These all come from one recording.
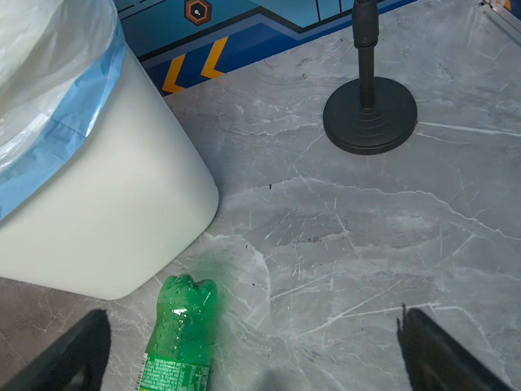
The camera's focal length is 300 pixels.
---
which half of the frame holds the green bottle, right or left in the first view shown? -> Left
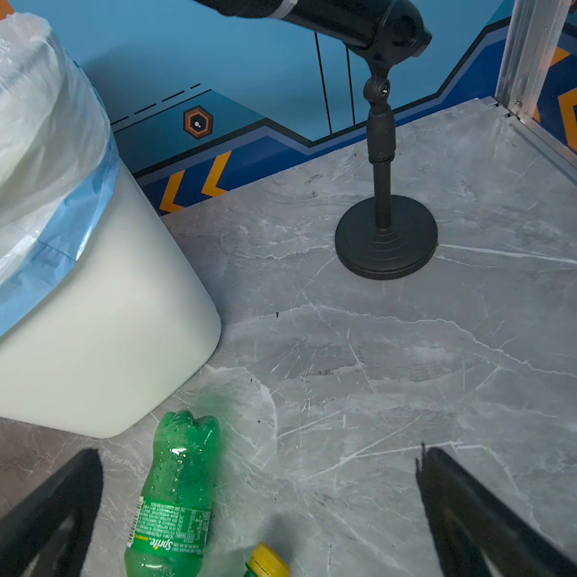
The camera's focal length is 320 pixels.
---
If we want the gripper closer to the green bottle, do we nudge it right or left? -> Left
